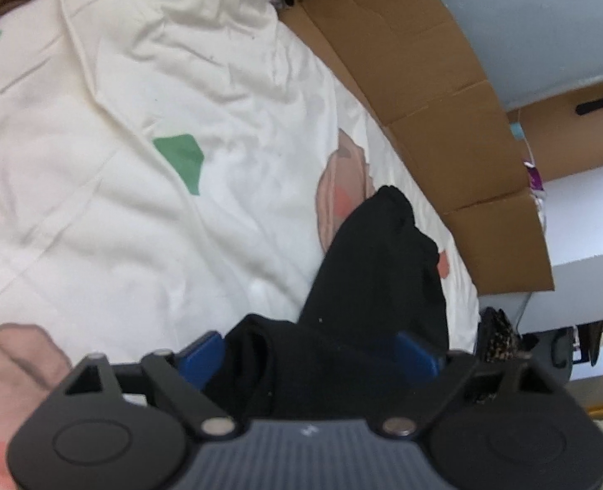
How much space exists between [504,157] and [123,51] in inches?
21.04

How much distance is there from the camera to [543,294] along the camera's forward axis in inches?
19.64

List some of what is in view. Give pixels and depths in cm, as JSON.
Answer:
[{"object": "black garment", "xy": [378, 269], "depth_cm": 29.9}, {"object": "cream patterned bedsheet", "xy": [124, 176], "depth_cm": 16.7}]

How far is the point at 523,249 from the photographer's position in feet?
1.55

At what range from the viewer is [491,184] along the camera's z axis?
462mm

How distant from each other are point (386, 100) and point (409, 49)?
0.10 m

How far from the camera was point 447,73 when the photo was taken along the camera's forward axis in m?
0.40

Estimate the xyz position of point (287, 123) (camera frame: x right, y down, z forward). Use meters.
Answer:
(-0.014, -0.117, 0.285)

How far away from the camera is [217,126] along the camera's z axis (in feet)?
0.75

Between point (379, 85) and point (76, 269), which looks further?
point (379, 85)

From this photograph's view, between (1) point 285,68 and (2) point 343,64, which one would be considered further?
(2) point 343,64

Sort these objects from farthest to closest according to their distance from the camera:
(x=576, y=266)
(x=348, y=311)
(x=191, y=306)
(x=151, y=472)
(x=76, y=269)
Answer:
(x=576, y=266) → (x=348, y=311) → (x=191, y=306) → (x=76, y=269) → (x=151, y=472)

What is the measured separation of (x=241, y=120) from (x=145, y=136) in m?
0.09

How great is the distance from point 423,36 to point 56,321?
55.4 centimetres

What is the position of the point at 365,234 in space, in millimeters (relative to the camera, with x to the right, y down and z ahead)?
(63, -11, 301)

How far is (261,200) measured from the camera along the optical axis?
24.5cm

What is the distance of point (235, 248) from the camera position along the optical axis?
0.699ft

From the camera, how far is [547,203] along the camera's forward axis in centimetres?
56.6
